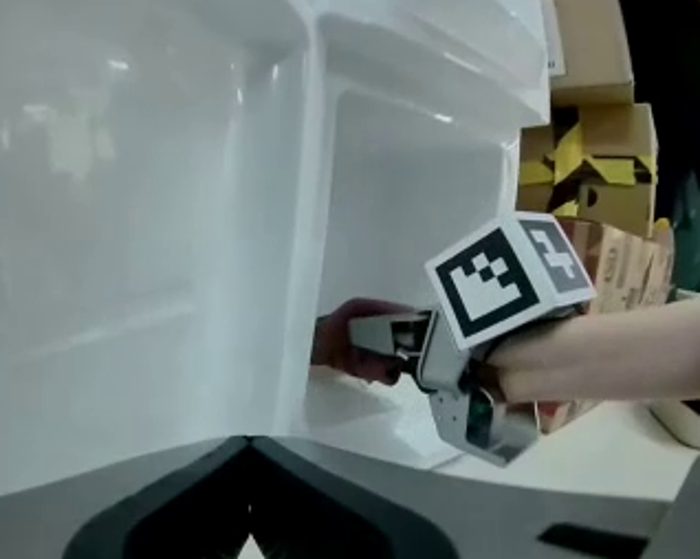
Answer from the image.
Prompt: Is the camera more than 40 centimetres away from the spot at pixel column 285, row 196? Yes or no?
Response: no

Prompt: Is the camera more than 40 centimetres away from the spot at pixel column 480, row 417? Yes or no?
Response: no

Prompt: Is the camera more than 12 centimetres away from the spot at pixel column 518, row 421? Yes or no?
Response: yes

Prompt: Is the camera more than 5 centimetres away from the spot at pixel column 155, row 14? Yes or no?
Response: yes

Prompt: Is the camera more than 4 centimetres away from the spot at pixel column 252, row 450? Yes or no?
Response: yes

